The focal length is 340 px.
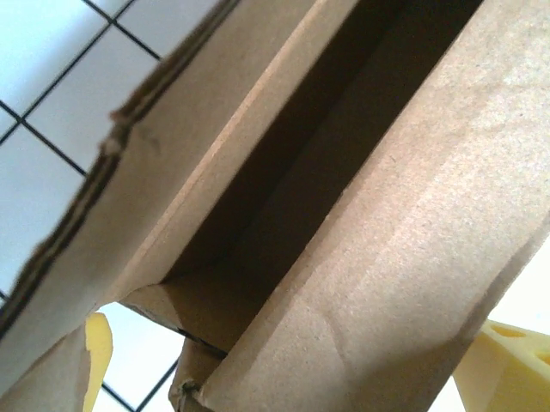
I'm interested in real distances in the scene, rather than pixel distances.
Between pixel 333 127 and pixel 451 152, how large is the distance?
172 mm

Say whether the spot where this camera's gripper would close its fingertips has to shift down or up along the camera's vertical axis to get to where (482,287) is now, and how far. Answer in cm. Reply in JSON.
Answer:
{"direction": "up", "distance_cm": 1.7}

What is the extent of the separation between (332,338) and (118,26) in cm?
27.8

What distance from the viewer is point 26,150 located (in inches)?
9.59

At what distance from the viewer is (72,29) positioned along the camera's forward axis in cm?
25.3

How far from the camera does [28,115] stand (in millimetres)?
246

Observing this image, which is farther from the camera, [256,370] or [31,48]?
[31,48]

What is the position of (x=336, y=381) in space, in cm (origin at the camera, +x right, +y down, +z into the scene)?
(1.3, 3.7, 7.2)

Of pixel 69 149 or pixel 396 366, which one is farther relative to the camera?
pixel 69 149

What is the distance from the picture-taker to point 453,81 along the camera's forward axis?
0.08 meters

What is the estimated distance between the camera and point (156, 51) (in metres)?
0.25

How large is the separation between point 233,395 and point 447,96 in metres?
0.09

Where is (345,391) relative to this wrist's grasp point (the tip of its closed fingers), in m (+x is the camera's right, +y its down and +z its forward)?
(0.014, 0.005, -0.022)

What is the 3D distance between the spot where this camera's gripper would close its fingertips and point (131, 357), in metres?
0.18

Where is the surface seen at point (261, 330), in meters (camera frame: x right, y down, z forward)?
(-0.003, 0.027, 0.073)

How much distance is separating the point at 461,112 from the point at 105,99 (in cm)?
24.3

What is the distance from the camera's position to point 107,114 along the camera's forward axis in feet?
0.81

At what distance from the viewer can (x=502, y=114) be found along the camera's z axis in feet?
0.28

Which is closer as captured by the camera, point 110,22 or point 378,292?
point 378,292

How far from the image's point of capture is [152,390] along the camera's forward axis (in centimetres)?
22.8

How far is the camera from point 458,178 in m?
0.08

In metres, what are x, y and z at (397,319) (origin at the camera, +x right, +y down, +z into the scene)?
(0.026, 0.024, 0.072)

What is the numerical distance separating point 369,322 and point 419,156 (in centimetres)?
4.2

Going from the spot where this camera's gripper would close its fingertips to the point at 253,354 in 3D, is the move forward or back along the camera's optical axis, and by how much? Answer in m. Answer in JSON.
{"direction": "back", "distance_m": 0.021}

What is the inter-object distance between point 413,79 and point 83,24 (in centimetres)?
25.0
